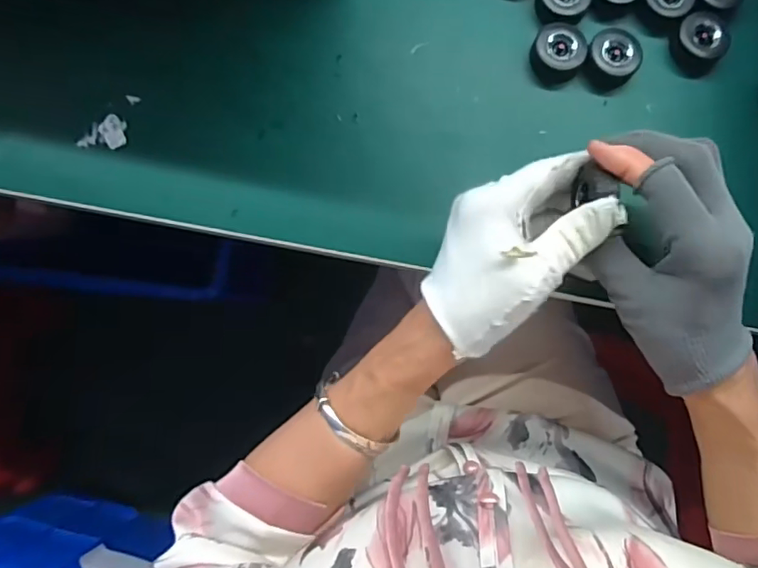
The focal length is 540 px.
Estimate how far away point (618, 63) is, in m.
0.385
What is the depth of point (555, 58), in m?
0.384
